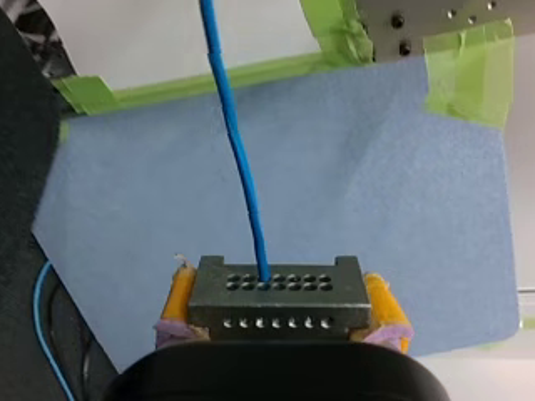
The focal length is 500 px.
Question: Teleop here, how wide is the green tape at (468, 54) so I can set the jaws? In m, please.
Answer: approximately 0.070 m

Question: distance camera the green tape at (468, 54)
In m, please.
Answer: approximately 0.439 m

